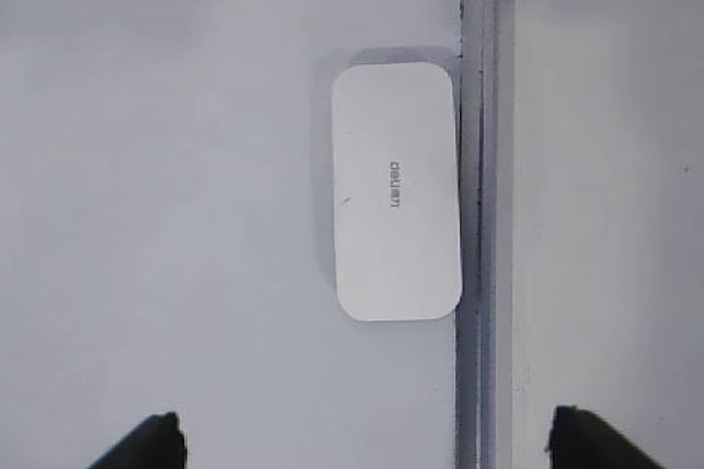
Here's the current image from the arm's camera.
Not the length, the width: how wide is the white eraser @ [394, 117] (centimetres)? ~6.0 centimetres
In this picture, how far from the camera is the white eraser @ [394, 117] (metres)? ~0.363 metres
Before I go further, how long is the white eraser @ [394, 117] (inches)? ~5.1 inches
